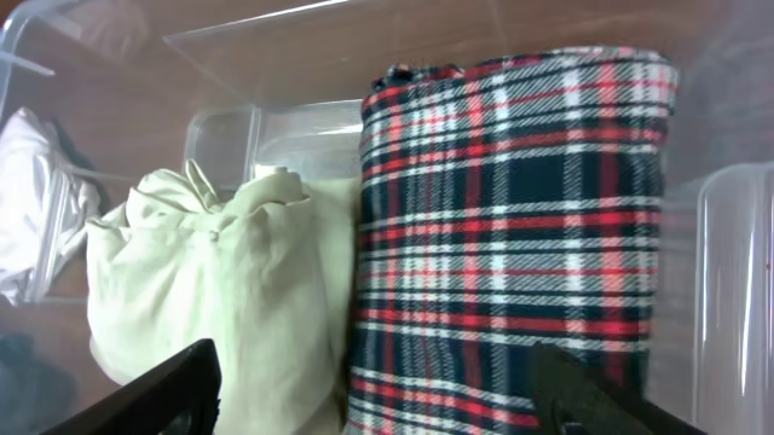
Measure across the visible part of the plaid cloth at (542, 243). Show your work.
Actual span ≈ 12.7 cm
Opposite edges: (359, 233), (657, 250)
Apparent span = √((657 − 359)² + (250 − 233)²) = 298 px
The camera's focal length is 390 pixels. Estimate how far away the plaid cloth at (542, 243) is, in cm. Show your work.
Distance = focal length × actual span ÷ apparent span = 390 × 12.7 ÷ 298 = 16.6 cm
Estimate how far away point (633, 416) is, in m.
0.060
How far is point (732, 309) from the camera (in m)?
0.186
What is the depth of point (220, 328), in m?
0.186
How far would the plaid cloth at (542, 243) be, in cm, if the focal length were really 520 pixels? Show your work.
Distance = focal length × actual span ÷ apparent span = 520 × 12.7 ÷ 298 = 22.2 cm
